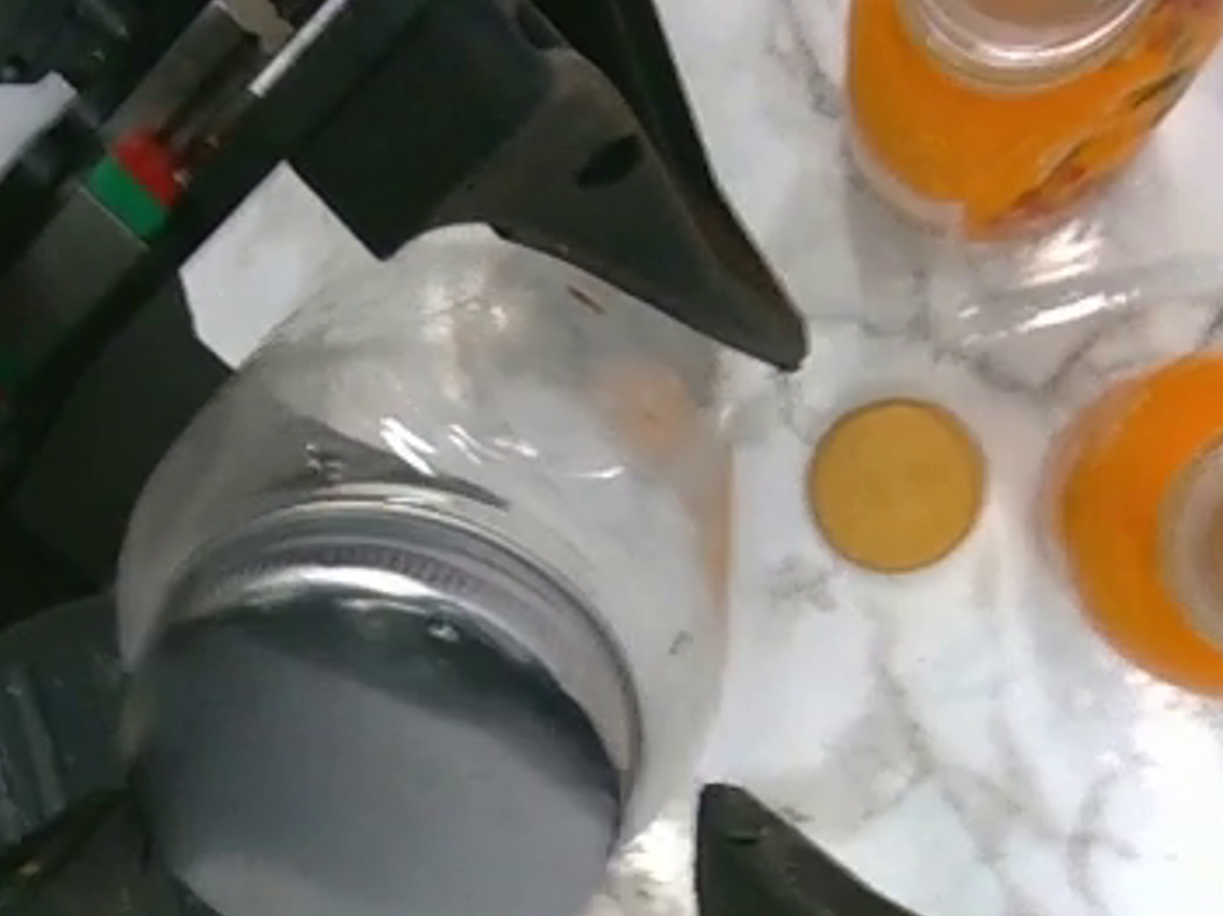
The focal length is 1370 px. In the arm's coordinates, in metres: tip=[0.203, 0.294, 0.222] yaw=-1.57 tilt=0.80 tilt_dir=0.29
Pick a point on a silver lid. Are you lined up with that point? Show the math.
Silver lid: pixel (374, 778)
Spot straight below the gripper: (420, 818)
Gap right in the image ≈ 0.000 m
Gap up in the image ≈ 0.007 m
Image right, in the arm's axes = (cos(yaw), sin(yaw)) = (cos(-1.57), sin(-1.57)) = (0.001, -1.000)
Image up, in the arm's axes = (-sin(yaw), cos(yaw)) = (1.000, 0.001)
Move = gap right · image right + gap up · image up = 0.000 · (0.001, -1.000) + 0.007 · (1.000, 0.001) = (0.007, 0.000) m
New position = tip + move = (0.203, 0.294) + (0.007, 0.000) = (0.210, 0.294) m
Length of the move = √(0.007² + 0.000²) = 0.007 m
Lined up (within 0.02 m)? 0.007 < 0.02, so yes
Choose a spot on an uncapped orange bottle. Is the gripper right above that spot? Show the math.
Uncapped orange bottle: pixel (1033, 5)
Spot straight below the gripper: (420, 818)
Gap right in the image ≈ 0.067 m
Gap up in the image ≈ 0.107 m
Image right, in the arm's axes = (cos(yaw), sin(yaw)) = (cos(-1.57), sin(-1.57)) = (0.001, -1.000)
Image up, in the arm's axes = (-sin(yaw), cos(yaw)) = (1.000, 0.001)
Move = gap right · image right + gap up · image up = 0.067 · (0.001, -1.000) + 0.107 · (1.000, 0.001) = (0.107, -0.067) m
New position = tip + move = (0.203, 0.294) + (0.107, -0.067) = (0.310, 0.227) m
Length of the move = √(0.107² + (-0.067)²) = 0.126 m
Lined up (within 0.02 m)? 0.126 ≥ 0.02, so no
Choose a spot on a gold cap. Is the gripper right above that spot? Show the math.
Gold cap: pixel (897, 482)
Spot straight below the gripper: (420, 818)
Gap right in the image ≈ 0.050 m
Gap up in the image ≈ 0.035 m
Image right, in the arm's axes = (cos(yaw), sin(yaw)) = (cos(-1.57), sin(-1.57)) = (0.001, -1.000)
Image up, in the arm's axes = (-sin(yaw), cos(yaw)) = (1.000, 0.001)
Move = gap right · image right + gap up · image up = 0.050 · (0.001, -1.000) + 0.035 · (1.000, 0.001) = (0.035, -0.050) m
New position = tip + move = (0.203, 0.294) + (0.035, -0.050) = (0.238, 0.244) m
Length of the move = √(0.035² + (-0.050)²) = 0.061 m
Lined up (within 0.02 m)? 0.061 ≥ 0.02, so no
